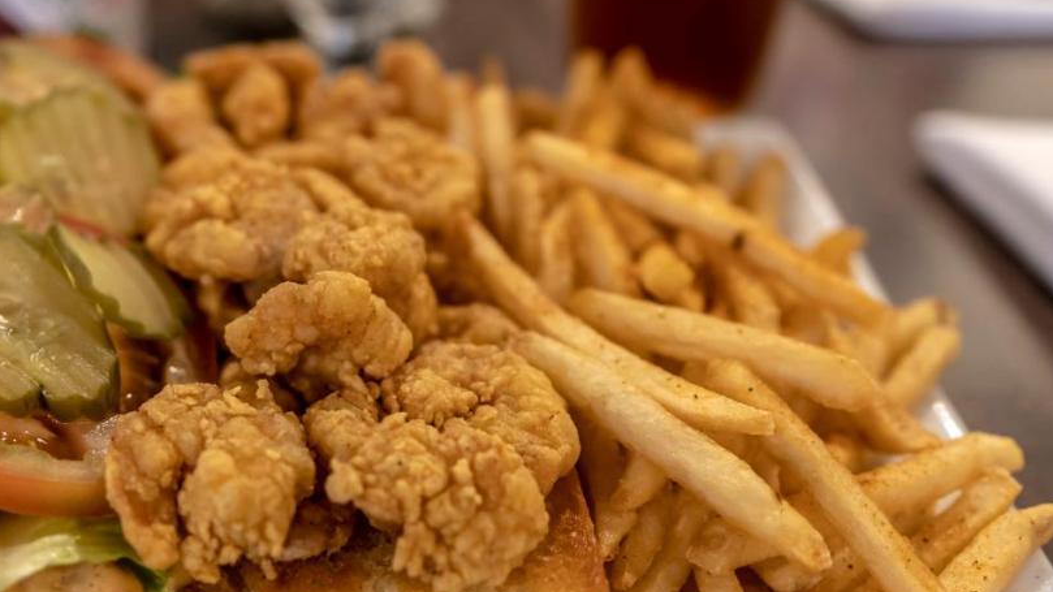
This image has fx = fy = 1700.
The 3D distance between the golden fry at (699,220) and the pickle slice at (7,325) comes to 155 millimeters.
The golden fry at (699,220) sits 374 millimeters from the camera.
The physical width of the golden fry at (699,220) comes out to 8 millimeters.
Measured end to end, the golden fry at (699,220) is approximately 89 millimeters.
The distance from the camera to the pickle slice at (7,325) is 322 millimeters.
